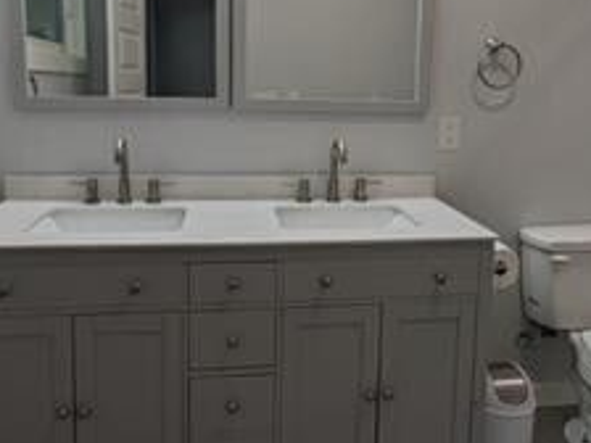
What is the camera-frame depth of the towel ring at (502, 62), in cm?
224.8
